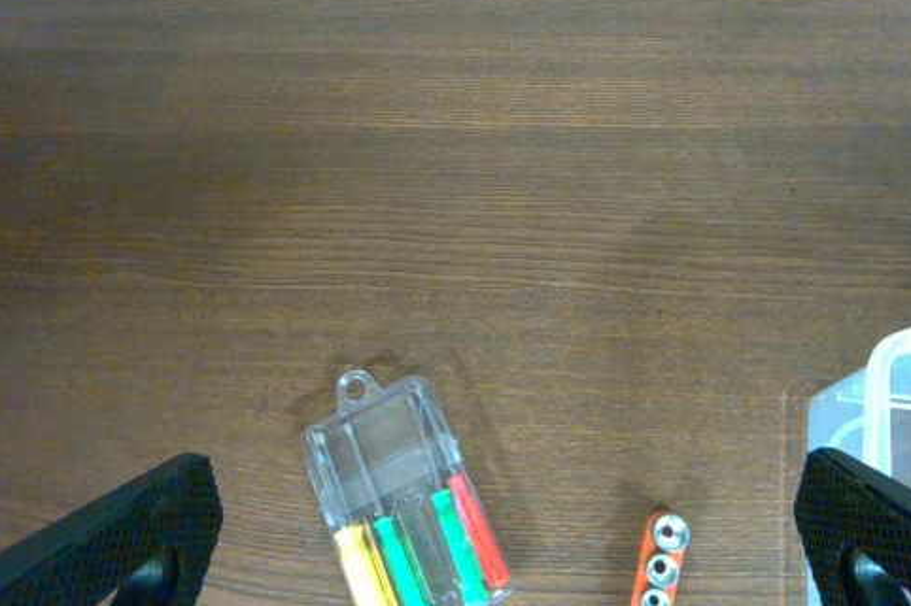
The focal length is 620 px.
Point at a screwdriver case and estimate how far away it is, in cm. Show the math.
Position in the image: (416, 542)
Endpoints: (328, 525), (463, 471)
Apparent size = √((463 - 328)² + (525 - 471)²) = 145 px
True size ≈ 7.3 cm
Depth = focal length × true size / apparent size = 620 × 7.3 / 145 = 31.2 cm
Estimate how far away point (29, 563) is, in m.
0.06
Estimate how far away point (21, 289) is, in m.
0.38
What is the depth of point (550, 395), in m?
0.32
